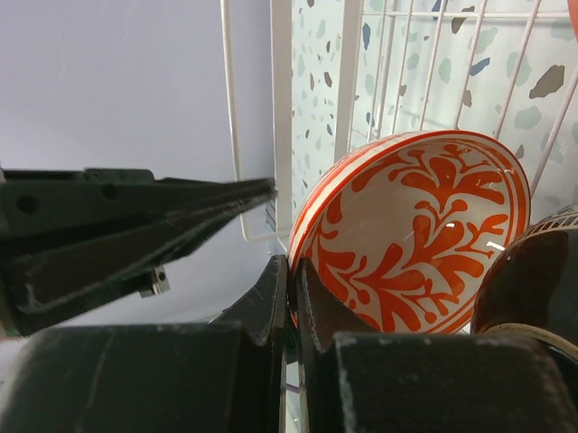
[request] Taking 7 centimetres as the threshold, is pixel x=498, y=209 beyond it from the camera? (Y/N)
[reply] Y.
[request] Taking 30 centimetres as the threshold, is pixel x=341, y=198 beyond it from the camera? (Y/N)
[reply] N.
[request] Taking 80 centimetres as the threshold, is pixel x=8, y=120 beyond it from the camera? (Y/N)
[reply] N.
[request] Taking 37 centimetres as the threshold, is pixel x=4, y=159 beyond it from the camera? (Y/N)
[reply] Y.
[request] Taking 15 centimetres as the threshold, is pixel x=181, y=247 beyond it from the camera? (Y/N)
[reply] Y.
[request] Taking 41 centimetres as the threshold, is pixel x=134, y=322 beyond it from the camera? (Y/N)
[reply] Y.
[request] Could you estimate how far pixel x=547, y=312 is from the camera? Reply in plain English.
[reply] From the lens, pixel x=547, y=312 is about 10.1 centimetres away.
[request] Please determine how far apart pixel x=547, y=312 and pixel x=341, y=198 are. Reply in plain English.
[reply] Straight-line distance, pixel x=547, y=312 to pixel x=341, y=198: 8.1 centimetres.
